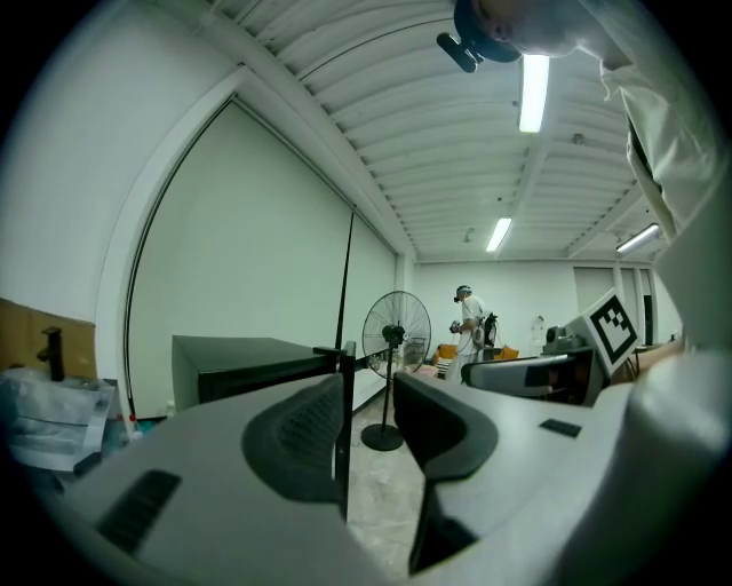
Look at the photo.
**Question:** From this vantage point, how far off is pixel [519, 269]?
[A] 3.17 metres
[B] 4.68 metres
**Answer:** A

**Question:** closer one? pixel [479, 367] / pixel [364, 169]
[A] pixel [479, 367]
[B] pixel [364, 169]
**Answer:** A

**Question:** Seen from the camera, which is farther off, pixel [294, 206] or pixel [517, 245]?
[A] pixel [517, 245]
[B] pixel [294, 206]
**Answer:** A

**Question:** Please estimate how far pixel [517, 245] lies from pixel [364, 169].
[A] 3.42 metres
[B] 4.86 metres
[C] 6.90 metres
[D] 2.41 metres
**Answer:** A

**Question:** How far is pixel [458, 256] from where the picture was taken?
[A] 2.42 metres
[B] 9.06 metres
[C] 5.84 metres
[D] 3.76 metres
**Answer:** D

